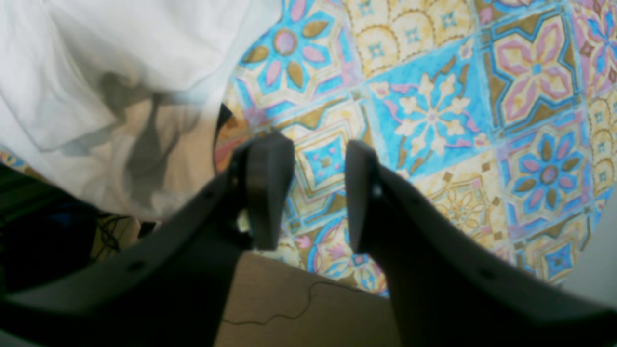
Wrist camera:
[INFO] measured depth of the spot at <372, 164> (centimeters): 9.0
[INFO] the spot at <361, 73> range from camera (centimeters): 19.3
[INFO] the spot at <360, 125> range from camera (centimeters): 20.1
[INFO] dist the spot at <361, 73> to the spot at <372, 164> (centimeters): 12.6
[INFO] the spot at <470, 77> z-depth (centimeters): 20.1
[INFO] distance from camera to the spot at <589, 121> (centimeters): 22.2
